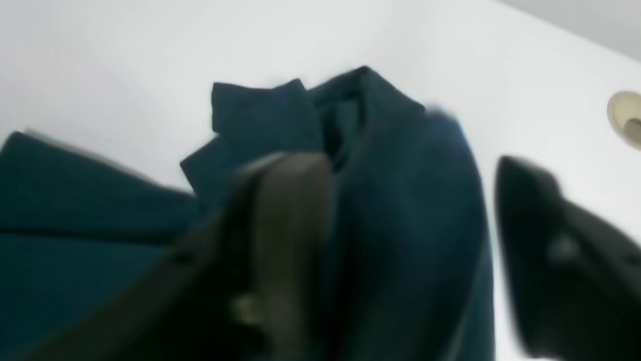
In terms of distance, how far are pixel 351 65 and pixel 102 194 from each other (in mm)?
199

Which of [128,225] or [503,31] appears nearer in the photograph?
[128,225]

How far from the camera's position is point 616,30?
0.474m

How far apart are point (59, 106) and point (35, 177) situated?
0.175ft

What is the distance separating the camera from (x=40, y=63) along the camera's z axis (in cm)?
35.7

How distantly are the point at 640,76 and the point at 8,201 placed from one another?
52.7 cm

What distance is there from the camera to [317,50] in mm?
394

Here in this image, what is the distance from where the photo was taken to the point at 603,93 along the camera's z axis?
42.1cm

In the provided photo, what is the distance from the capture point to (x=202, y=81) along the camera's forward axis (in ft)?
1.206

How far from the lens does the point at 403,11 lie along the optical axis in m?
0.426

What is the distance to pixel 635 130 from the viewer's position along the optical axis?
1.339 feet

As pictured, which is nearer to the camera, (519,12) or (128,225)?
(128,225)

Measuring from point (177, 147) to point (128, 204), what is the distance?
0.164 ft

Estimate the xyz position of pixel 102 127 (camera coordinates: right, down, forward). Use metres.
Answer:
(-0.137, -0.033, 0.343)

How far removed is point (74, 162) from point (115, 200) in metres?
0.035

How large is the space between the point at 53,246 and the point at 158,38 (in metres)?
0.164

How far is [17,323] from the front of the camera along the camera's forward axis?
0.282 metres

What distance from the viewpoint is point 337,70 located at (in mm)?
388

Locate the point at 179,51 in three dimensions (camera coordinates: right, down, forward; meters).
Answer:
(-0.098, -0.092, 0.376)

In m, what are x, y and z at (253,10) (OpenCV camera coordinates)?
(-0.049, -0.133, 0.402)
